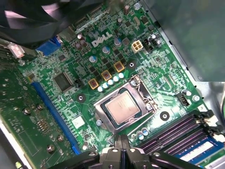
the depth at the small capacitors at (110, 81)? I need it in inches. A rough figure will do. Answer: 6 inches.
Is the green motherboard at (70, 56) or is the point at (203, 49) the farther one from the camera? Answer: The green motherboard at (70, 56).
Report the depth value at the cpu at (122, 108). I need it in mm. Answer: 167 millimeters.
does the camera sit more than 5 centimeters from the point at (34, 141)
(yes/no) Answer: Yes.
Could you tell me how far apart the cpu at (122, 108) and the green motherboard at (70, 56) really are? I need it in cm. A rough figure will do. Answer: 9 centimeters.
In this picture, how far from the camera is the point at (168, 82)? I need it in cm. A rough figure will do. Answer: 17 centimeters.
